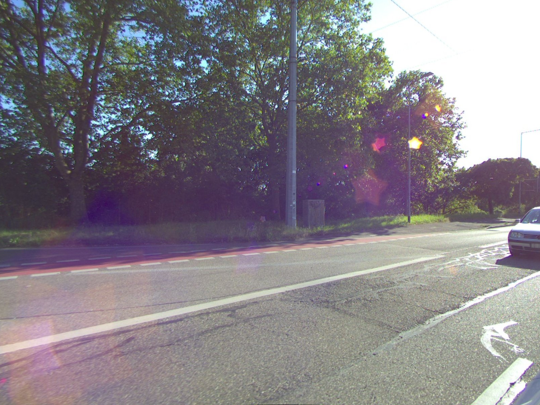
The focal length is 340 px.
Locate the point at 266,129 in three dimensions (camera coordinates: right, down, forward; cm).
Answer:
(-24, -450, 2143)

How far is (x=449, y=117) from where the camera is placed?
78.1 ft

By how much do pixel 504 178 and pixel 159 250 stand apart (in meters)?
34.0

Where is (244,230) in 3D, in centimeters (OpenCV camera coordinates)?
(-108, 117, 1454)

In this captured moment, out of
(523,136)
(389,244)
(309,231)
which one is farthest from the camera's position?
(523,136)

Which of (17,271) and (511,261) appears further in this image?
(511,261)

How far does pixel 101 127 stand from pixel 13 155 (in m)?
5.84

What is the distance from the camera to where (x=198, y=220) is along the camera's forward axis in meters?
19.2

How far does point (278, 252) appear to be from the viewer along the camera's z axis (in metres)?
9.73

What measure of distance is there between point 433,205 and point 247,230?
27198 millimetres

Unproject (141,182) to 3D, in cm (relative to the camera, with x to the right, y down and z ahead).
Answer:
(-749, -113, 1990)

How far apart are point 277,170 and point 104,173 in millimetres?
9225

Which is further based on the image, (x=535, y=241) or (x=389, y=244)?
(x=389, y=244)

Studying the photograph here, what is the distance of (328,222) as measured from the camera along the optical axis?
60.5 ft

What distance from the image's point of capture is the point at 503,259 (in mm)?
8377

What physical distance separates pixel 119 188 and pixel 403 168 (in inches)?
856

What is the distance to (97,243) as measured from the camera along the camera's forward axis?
12.5 m

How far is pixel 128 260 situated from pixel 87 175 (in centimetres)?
1221

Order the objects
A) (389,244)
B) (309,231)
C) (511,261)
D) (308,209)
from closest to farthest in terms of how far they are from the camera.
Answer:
(511,261)
(389,244)
(309,231)
(308,209)

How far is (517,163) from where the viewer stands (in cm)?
2998

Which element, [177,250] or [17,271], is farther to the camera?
[177,250]

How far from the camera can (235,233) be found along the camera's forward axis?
1389cm

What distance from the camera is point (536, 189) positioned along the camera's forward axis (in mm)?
37442
